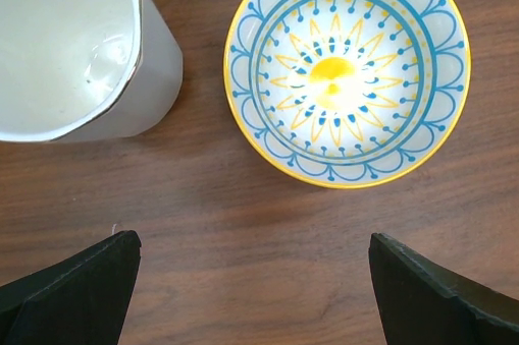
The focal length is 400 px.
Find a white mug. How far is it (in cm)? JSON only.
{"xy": [61, 51], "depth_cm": 21.5}
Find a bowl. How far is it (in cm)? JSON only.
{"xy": [347, 55], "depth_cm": 23.6}
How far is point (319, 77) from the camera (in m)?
0.238
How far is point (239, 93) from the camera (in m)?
0.200
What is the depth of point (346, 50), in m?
0.235
